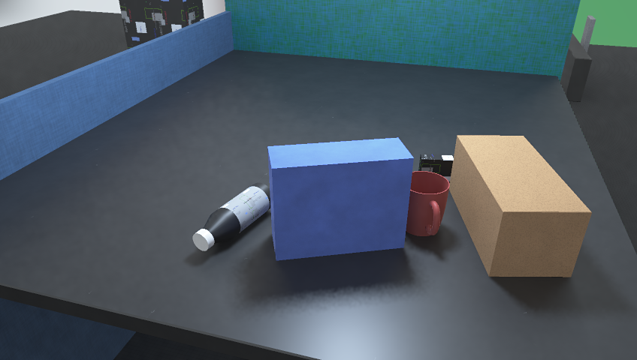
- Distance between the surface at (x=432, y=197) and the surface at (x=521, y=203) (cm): 12.8
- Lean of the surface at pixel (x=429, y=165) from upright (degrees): 0
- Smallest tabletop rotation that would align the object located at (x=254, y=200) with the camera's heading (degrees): 30
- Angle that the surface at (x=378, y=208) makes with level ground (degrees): 90
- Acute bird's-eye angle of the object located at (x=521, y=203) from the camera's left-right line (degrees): 90
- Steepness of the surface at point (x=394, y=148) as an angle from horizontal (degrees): 0
